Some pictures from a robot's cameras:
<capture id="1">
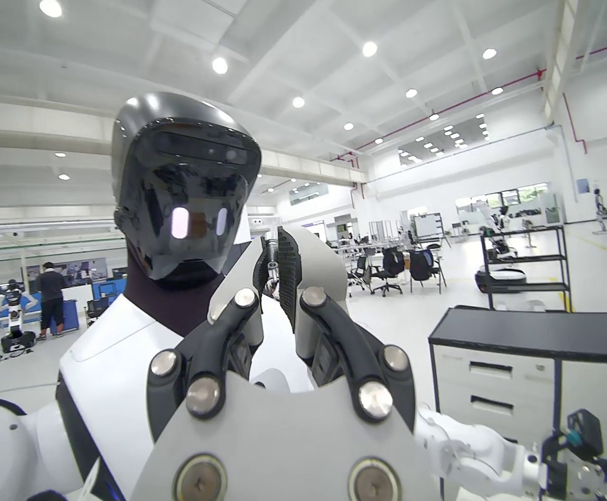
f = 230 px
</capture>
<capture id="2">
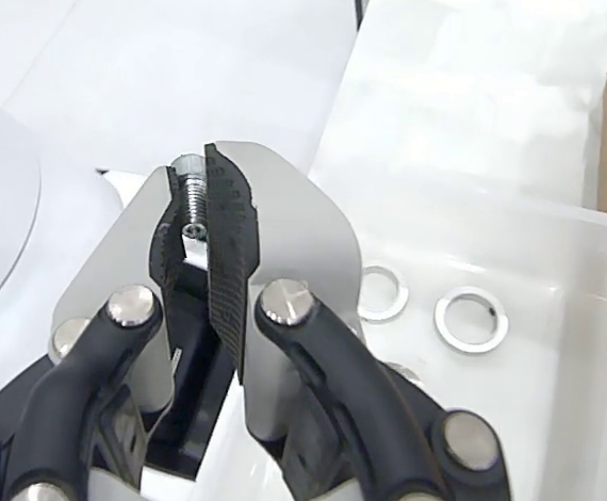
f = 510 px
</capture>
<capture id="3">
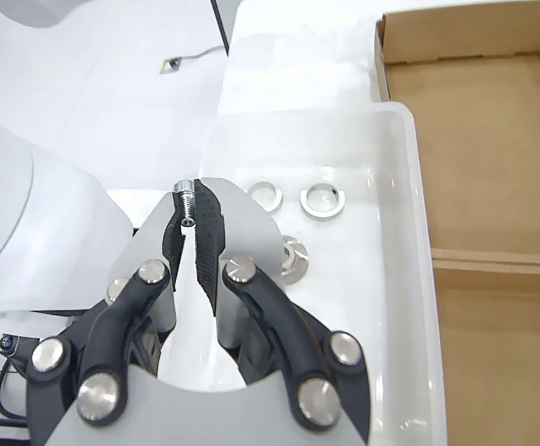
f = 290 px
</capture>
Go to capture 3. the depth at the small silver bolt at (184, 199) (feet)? 0.4 ft
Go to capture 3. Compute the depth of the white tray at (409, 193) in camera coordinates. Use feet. 0.8 ft
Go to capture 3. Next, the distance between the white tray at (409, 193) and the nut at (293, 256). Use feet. 0.4 ft
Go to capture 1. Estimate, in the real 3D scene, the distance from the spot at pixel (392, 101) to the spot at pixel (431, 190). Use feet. 9.9 ft
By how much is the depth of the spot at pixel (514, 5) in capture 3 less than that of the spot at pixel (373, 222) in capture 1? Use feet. 21.4 ft
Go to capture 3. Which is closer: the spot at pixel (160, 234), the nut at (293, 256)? the spot at pixel (160, 234)
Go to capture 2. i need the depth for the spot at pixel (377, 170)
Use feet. 1.2 ft
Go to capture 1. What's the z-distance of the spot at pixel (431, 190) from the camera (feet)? 22.1 ft
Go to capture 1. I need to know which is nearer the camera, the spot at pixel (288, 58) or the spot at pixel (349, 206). the spot at pixel (288, 58)
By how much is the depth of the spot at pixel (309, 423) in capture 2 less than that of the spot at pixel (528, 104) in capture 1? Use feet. 15.8 ft
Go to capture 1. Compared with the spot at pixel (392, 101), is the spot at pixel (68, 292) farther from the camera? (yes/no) no
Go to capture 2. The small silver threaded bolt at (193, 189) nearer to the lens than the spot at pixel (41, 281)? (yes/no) yes
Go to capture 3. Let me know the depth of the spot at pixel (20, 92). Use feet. 6.1 ft
